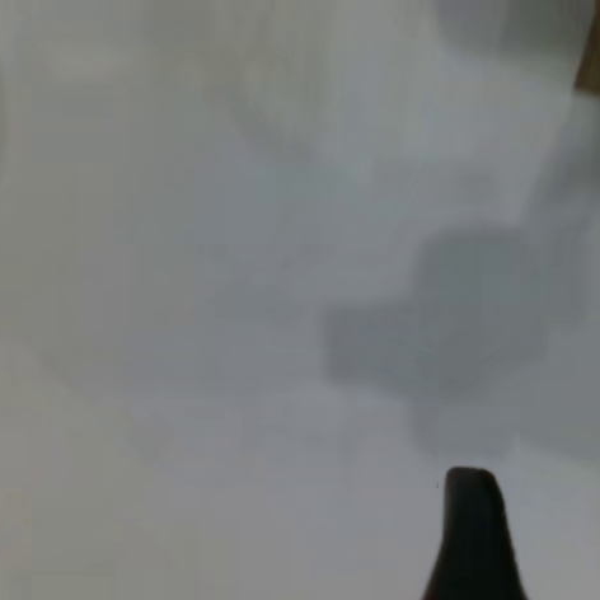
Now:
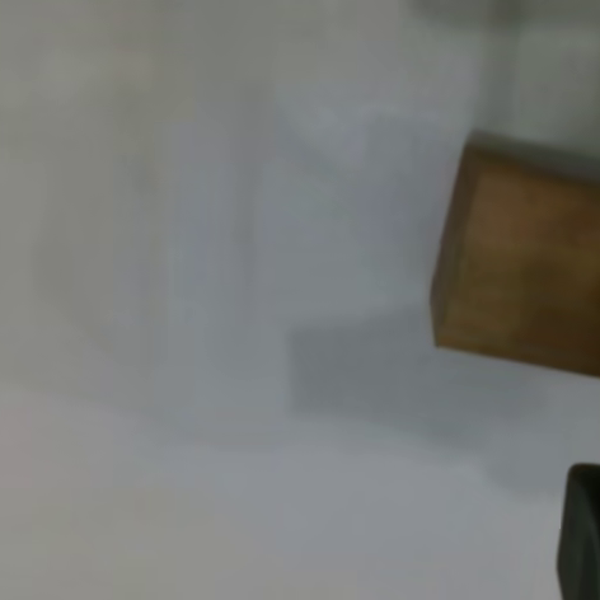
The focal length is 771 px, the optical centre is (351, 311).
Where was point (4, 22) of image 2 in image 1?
out of view
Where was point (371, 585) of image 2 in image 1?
[467, 414]
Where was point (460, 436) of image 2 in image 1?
[567, 257]
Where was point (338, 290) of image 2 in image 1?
[462, 100]
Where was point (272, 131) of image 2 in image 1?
out of view
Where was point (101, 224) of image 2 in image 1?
[243, 26]
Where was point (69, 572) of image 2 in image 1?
[178, 394]
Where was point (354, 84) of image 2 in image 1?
out of view
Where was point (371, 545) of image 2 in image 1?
[470, 372]
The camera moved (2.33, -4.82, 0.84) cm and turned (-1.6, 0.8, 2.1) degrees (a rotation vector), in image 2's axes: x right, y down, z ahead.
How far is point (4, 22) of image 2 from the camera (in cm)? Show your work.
In image 1: out of view, so can't triangulate
Depth by eye ≈ 14.4 cm
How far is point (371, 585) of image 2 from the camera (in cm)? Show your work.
In image 1: (467, 414)
Lens distortion: small
Without the rotation = (467, 414) rotated by (1.6, -0.8, -2.1) degrees = (459, 388)
Parallax in y = 388 − 585 = -197 px
Pixels from centre = 388 − 311 = 77 px
Depth = (focal length × move down − pixels from centre × move ahead) / parallax = (771 × (-4.82) − 77 × 0.84) / (-197) = (-3716.22 − 64.68) / (-197) = -3780.9 / (-197) = 19.2 cm
